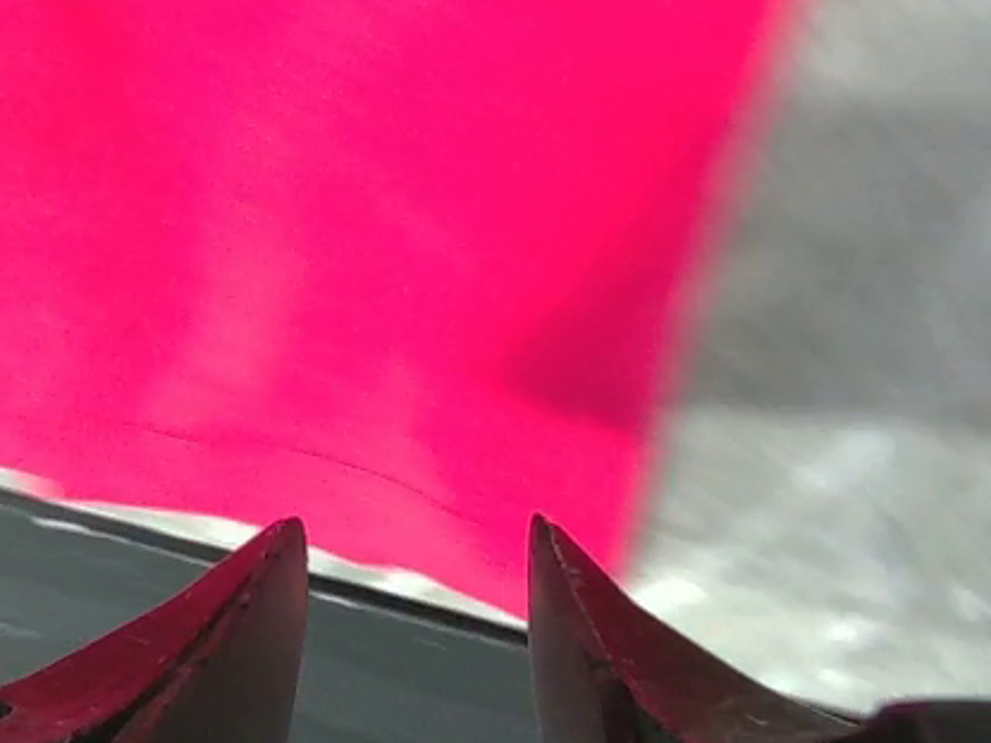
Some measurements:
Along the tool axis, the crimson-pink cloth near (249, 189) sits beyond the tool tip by 47 mm.
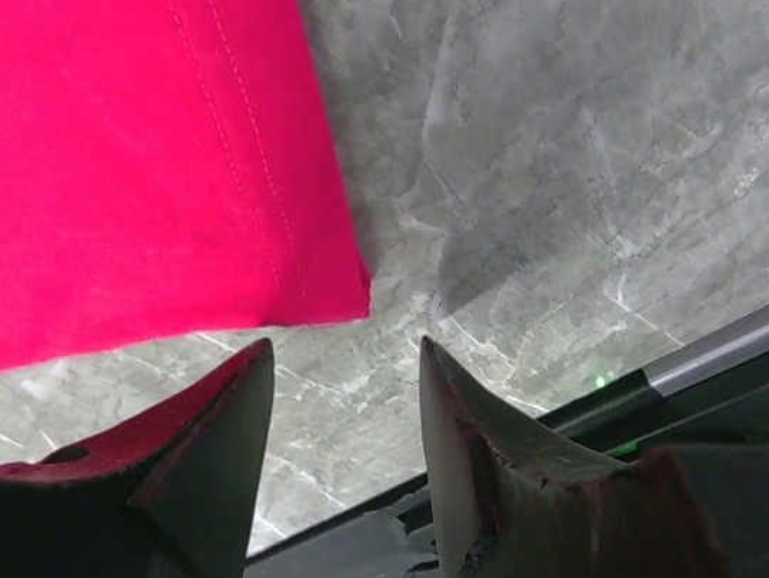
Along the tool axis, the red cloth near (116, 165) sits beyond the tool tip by 16 mm.
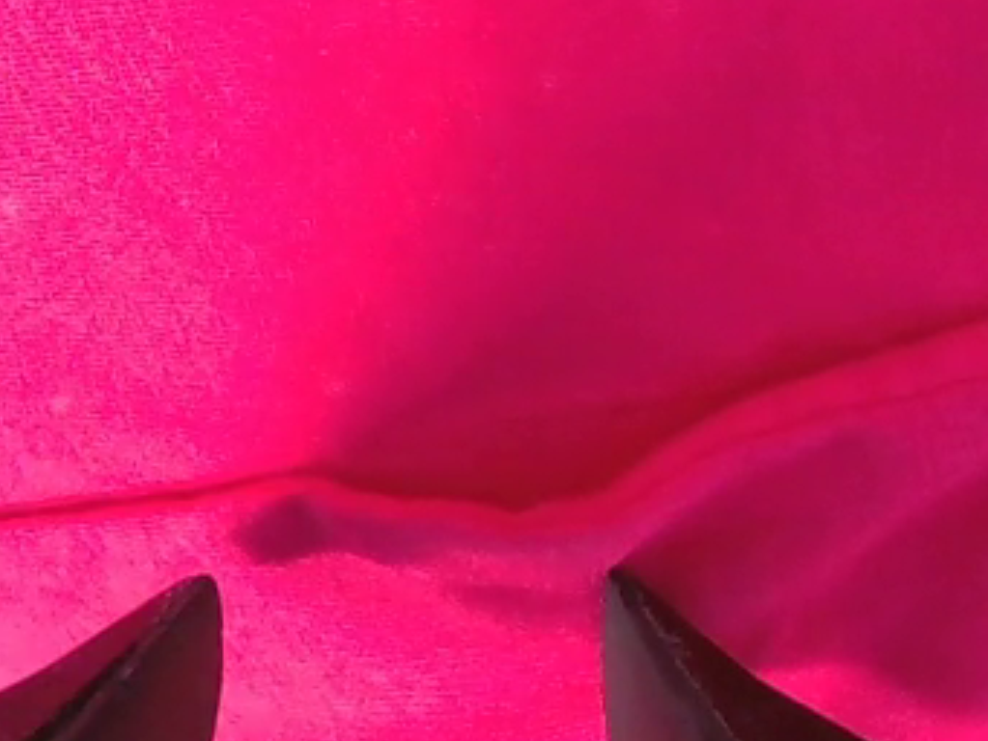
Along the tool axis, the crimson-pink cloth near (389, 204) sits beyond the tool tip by 16 mm.
